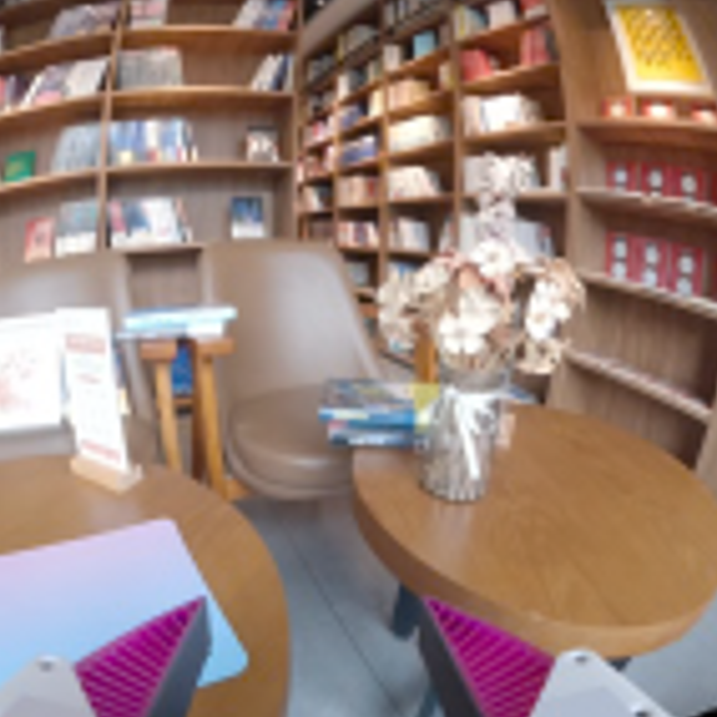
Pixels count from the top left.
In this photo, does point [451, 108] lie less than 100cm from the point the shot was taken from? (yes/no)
No

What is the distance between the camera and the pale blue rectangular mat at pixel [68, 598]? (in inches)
It's 10.5in away.

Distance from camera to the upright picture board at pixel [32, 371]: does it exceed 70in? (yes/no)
No

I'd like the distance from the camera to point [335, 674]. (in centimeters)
The camera is 71.5cm from point [335, 674].

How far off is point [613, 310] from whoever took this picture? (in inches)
It's 75.4in away.

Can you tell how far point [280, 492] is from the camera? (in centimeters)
Point [280, 492] sits about 78.7cm away.

